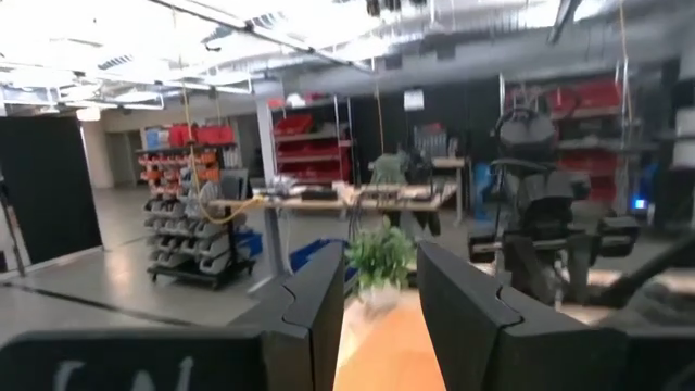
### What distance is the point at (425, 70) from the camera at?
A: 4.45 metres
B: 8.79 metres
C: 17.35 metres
A

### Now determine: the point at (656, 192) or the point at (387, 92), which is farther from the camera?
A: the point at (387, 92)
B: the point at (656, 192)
A

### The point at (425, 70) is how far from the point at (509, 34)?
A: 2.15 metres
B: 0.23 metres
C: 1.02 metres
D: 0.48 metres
C

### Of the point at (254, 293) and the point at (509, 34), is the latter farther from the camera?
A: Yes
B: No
A

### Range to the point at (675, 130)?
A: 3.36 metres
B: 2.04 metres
A

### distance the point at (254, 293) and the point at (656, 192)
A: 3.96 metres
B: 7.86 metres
A

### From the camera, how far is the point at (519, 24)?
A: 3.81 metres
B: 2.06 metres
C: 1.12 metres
A

